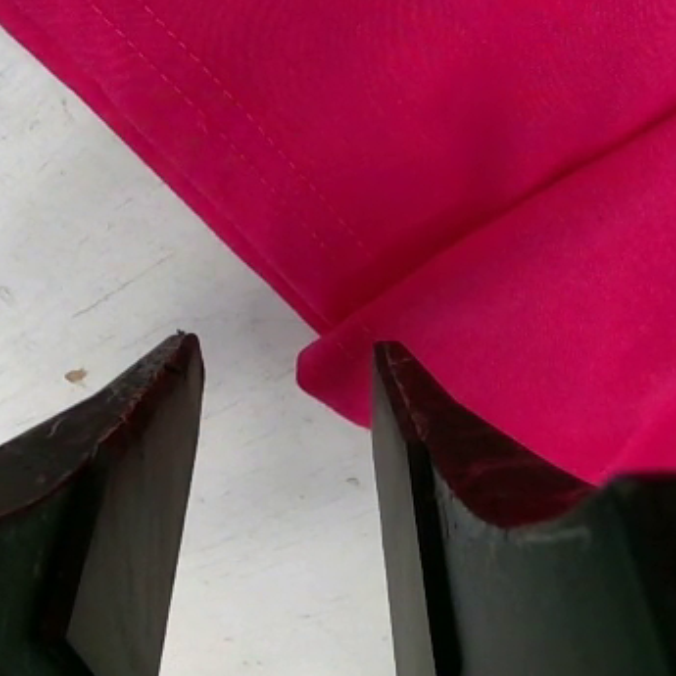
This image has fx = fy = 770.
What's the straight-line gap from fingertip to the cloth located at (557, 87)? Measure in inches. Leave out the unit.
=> 2.8
